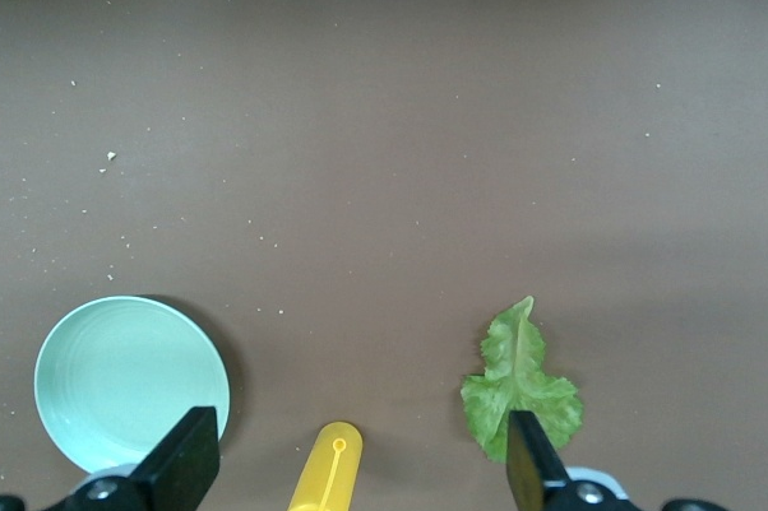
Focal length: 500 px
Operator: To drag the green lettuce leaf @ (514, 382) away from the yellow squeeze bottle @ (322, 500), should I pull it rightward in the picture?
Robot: Yes
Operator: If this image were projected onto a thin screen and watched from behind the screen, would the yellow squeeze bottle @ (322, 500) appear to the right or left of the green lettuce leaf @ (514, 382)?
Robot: Right
